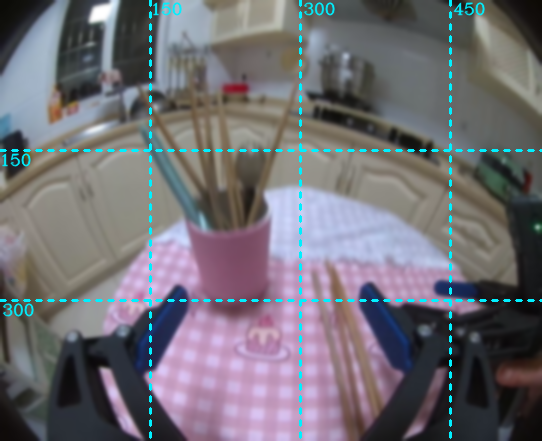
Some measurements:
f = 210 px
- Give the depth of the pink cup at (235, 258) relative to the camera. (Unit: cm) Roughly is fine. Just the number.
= 18
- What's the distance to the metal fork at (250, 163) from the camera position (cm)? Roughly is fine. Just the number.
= 21
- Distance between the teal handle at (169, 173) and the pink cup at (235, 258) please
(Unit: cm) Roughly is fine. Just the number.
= 9
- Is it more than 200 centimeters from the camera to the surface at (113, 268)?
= no
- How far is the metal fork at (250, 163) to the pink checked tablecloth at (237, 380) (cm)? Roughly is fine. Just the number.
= 22
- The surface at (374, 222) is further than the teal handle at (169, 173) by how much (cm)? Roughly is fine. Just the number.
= 24
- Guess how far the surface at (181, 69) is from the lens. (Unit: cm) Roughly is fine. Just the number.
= 117
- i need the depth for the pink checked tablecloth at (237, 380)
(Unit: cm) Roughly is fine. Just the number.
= 16
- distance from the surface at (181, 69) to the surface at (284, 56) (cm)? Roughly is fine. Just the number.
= 80
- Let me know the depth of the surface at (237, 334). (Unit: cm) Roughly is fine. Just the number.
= 20
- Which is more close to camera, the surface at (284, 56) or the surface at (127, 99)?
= surface at (127, 99)
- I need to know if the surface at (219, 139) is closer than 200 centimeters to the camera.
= yes
